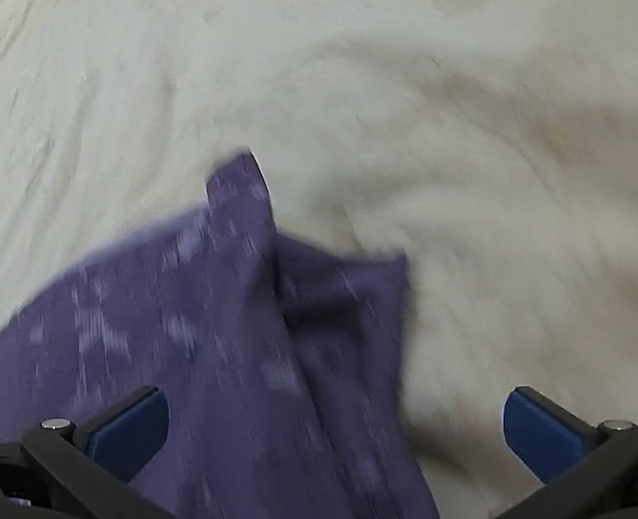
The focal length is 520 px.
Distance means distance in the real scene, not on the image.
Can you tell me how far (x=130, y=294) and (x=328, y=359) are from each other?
100mm

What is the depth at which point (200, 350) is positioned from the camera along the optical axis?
0.19 metres

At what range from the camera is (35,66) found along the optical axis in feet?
2.20

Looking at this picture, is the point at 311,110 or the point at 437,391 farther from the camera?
the point at 311,110

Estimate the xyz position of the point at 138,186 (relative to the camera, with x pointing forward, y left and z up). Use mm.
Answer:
(339, 123, 50)

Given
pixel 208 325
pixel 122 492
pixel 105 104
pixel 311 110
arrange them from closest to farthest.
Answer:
1. pixel 122 492
2. pixel 208 325
3. pixel 311 110
4. pixel 105 104

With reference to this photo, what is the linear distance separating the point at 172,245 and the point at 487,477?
161 mm

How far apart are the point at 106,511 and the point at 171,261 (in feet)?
0.55

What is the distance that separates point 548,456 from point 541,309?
6.7 centimetres

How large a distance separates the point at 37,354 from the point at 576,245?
10.26 inches

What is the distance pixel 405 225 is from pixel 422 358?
0.187ft

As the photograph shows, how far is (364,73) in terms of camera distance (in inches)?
10.23

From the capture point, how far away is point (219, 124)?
32.1cm

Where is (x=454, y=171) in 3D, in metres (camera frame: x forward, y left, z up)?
(0.205, -0.055, 0.036)

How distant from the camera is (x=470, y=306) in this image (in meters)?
0.18

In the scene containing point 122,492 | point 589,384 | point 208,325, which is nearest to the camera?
point 122,492

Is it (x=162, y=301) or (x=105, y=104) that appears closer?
(x=162, y=301)

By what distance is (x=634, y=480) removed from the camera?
0.07m

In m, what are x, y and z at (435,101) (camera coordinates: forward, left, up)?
(0.223, -0.052, 0.072)

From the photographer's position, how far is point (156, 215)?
1.018 ft

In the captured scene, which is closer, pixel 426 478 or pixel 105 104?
pixel 426 478

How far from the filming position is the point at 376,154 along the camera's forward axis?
0.24m

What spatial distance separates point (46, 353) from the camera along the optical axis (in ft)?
0.80
